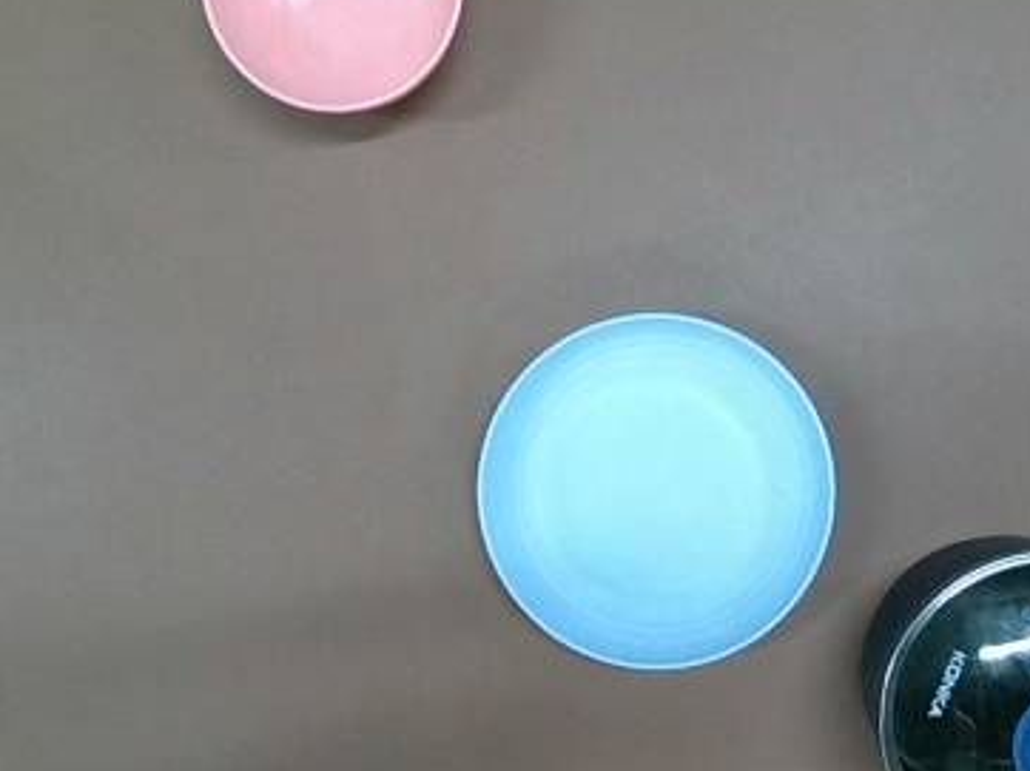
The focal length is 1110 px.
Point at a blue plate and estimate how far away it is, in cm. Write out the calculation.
Location: (655, 476)
Edges: (479, 490), (835, 490)
Apparent size = 835 - 479 = 356 px
Physical size ≈ 20.0 cm
Distance = focal length · physical size / apparent size = 1110 · 20.0 / 356 = 62.4 cm
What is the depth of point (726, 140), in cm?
61.4
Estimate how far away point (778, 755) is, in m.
0.649
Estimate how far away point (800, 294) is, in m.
0.625
